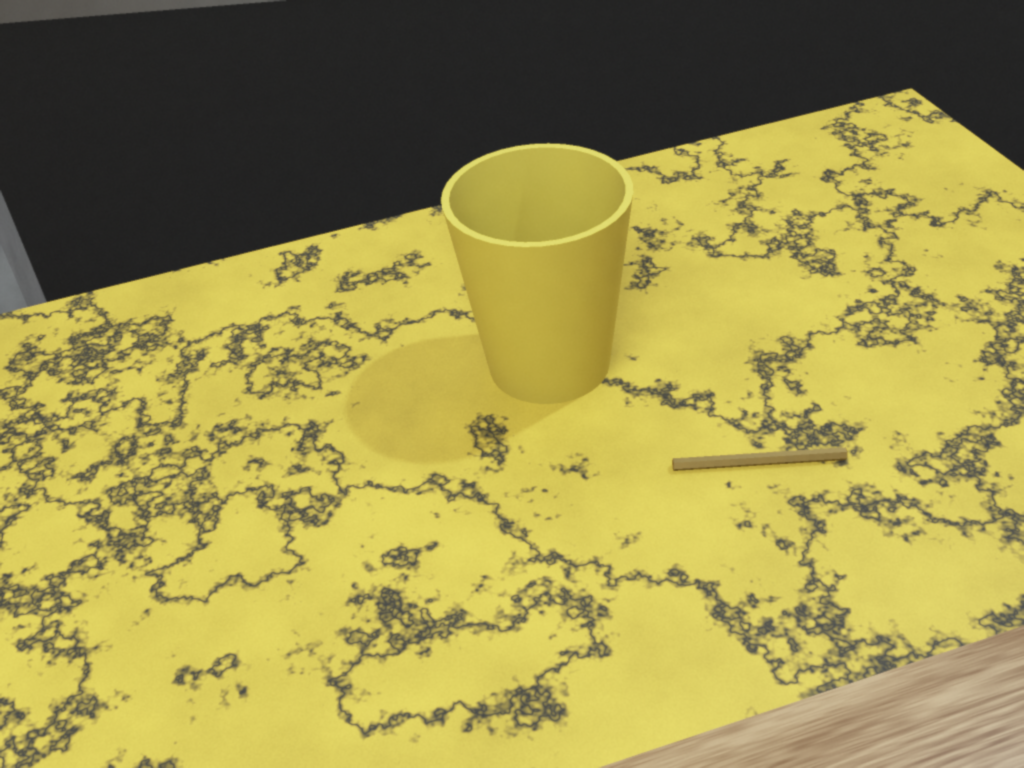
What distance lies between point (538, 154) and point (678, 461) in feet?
0.458

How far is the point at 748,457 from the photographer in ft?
1.522

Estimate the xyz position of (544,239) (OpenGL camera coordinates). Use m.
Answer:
(0.014, 0.063, -0.515)

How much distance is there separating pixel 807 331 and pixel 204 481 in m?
0.267

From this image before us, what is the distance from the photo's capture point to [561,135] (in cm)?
255.3

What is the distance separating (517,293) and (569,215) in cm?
6.5

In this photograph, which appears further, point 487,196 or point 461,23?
point 461,23

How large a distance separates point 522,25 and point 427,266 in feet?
8.352

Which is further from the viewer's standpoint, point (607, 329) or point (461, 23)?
point (461, 23)

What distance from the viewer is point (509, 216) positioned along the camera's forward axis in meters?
0.506

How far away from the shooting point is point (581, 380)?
0.498 m

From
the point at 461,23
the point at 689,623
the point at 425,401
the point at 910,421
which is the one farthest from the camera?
the point at 461,23

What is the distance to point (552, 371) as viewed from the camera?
0.488 meters

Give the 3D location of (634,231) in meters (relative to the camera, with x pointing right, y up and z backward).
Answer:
(0.061, 0.076, -0.597)

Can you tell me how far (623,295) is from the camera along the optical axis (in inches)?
21.93

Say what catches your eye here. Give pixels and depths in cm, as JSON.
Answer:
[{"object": "cup", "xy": [545, 284], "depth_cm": 45.2}]

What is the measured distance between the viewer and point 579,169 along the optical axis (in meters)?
0.492

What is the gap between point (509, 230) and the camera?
509mm
